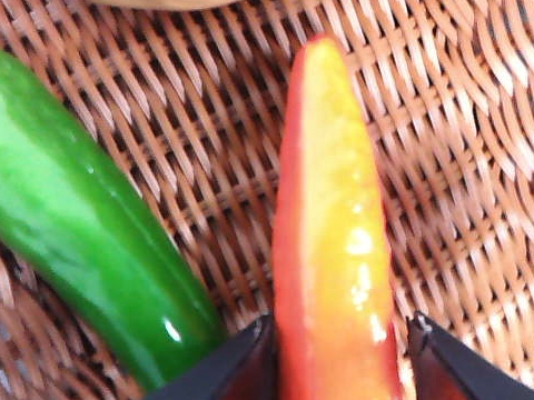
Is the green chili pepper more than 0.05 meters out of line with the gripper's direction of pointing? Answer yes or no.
yes
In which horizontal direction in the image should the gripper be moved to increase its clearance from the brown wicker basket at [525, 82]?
left
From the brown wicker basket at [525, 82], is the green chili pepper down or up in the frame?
down
